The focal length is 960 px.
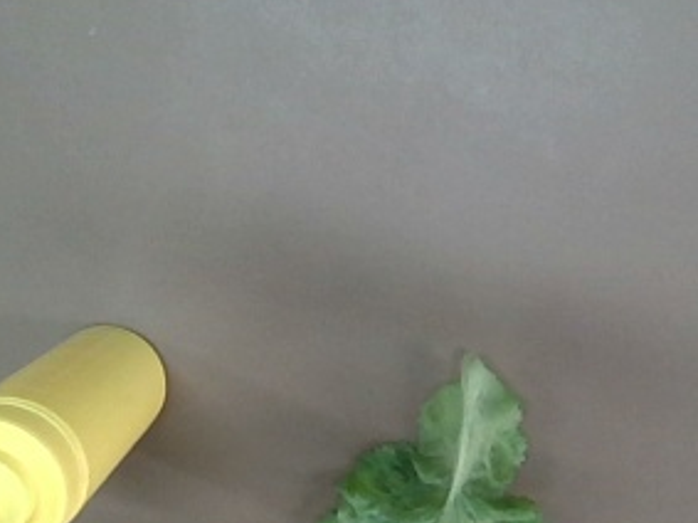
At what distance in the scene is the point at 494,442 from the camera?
20.07 inches

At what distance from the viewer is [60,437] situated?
39.3 centimetres

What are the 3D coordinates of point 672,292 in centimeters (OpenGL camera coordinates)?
(17.5, -1.7, -50.4)

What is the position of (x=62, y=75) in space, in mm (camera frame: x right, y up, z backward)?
(-148, 96, -518)

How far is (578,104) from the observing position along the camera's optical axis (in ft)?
1.623

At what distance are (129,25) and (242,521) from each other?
27.8 centimetres

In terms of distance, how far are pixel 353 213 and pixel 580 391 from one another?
0.158 m

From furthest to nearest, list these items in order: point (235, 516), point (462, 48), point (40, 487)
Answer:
point (235, 516), point (462, 48), point (40, 487)

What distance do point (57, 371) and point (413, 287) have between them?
7.31 inches

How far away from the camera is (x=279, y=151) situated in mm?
513

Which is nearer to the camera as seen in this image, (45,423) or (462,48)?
(45,423)

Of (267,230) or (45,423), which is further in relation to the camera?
(267,230)

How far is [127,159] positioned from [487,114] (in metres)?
0.192

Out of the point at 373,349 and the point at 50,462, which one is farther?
the point at 373,349

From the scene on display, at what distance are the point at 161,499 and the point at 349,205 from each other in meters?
0.201

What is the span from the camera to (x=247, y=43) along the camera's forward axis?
507mm

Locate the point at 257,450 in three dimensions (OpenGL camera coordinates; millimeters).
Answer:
(-51, -107, -540)

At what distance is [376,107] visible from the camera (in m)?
0.505

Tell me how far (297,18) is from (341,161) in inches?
2.98

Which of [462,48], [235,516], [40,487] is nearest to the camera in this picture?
[40,487]

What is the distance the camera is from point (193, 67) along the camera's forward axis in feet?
1.678

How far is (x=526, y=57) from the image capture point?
19.45 inches

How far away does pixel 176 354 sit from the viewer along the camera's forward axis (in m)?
0.535
